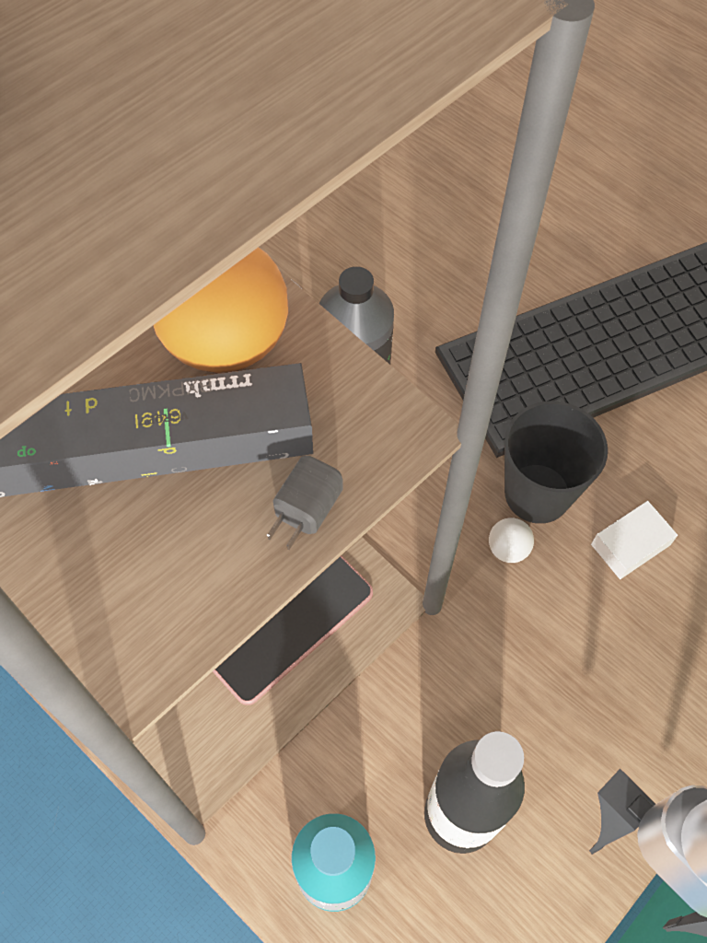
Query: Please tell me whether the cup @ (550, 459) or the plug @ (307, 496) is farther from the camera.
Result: the cup
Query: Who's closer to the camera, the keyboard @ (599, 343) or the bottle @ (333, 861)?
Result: the bottle
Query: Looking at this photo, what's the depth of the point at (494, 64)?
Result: approx. 13.7 inches
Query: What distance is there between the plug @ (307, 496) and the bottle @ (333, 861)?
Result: approx. 10.7 inches
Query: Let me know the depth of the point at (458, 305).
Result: approx. 41.9 inches
